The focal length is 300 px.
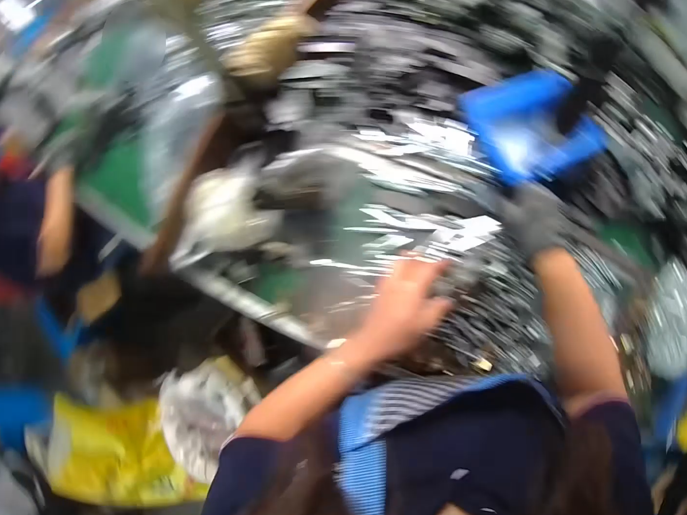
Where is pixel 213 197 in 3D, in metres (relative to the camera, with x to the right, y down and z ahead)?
(-0.172, -0.078, 0.364)

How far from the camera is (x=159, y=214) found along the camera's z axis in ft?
1.242

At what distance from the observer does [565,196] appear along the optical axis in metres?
0.361

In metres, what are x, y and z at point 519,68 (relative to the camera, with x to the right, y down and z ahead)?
(0.331, -0.346, 0.401)

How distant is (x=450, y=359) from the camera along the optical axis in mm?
381

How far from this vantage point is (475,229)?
15.03 inches

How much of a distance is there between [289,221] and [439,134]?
287 mm

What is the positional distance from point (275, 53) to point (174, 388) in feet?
2.607

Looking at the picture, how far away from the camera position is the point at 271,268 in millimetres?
428

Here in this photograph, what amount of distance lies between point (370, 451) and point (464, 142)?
1.361 ft

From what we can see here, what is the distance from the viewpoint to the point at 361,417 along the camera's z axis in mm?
227

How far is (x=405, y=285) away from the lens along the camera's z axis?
0.315 m

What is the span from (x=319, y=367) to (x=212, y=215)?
232 millimetres

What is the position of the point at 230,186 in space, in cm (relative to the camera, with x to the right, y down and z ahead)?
(-15.0, -9.3, 36.9)

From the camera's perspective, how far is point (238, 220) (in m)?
0.374

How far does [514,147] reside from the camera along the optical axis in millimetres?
338
